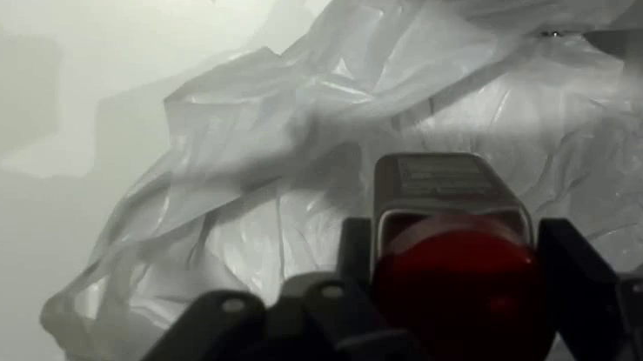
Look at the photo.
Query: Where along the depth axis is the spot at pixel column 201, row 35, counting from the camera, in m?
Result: about 0.317 m
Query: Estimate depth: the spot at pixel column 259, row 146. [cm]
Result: about 24.4 cm
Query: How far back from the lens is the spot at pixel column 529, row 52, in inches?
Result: about 12.5 in
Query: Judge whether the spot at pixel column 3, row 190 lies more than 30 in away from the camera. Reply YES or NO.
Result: NO
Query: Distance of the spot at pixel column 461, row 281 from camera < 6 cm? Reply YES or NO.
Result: NO
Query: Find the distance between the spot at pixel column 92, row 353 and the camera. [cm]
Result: about 24.7 cm
